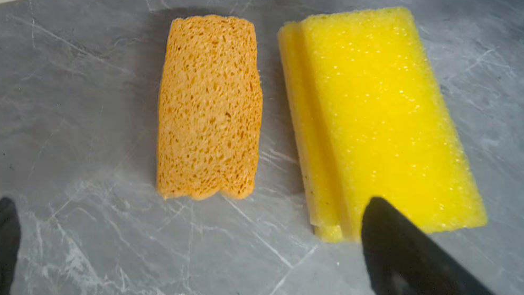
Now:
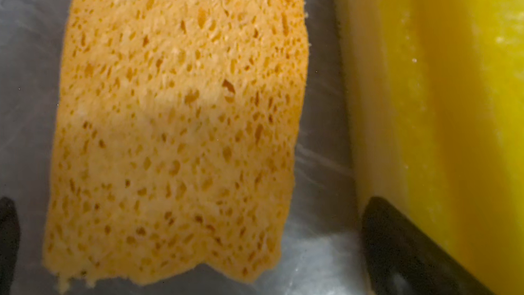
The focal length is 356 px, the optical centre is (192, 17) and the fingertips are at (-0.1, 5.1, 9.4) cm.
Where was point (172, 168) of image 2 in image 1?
[206, 150]
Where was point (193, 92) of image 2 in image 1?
[213, 118]
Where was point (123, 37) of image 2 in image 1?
[182, 96]
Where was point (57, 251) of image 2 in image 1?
[162, 182]
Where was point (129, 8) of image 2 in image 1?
[184, 83]
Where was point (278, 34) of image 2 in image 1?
[248, 91]
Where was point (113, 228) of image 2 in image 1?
[183, 174]
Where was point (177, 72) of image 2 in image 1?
[206, 109]
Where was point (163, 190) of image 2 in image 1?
[203, 159]
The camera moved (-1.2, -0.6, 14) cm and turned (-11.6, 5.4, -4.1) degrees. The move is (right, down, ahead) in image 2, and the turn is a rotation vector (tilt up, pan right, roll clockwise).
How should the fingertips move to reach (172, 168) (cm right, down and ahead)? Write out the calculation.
In image 1: (206, 150)
Lens distortion: small, but non-square pixels can throw off triangulation
Depth ≈ 9.3 cm
Right of the camera ≈ -0.5 cm
Down from the camera ≈ 3.7 cm
Offset = (right, down, depth) - fingertips = (-0.5, 3.7, 9.3) - (-0.1, 5.1, 9.4) = (-0.4, -1.4, -0.1) cm
If I closed now, would that point be between the fingertips? maybe
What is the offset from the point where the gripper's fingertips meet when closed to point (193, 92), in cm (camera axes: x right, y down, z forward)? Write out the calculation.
In image 1: (213, 118)
Lens distortion: small, but non-square pixels can throw off triangulation
Depth ≈ 9.7 cm
Right of the camera = (x - centre x) × depth / focal length = (193 - 192) × 9.7 / 356 = 0.0 cm
Down from the camera = (y - centre y) × depth / focal length = (92 - 17) × 9.7 / 356 = 2.0 cm
Offset = (right, down, depth) - fingertips = (0.0, 2.0, 9.7) - (-0.1, 5.1, 9.4) = (0.1, -3.1, 0.3) cm
If I closed now, would that point be between the fingertips? no
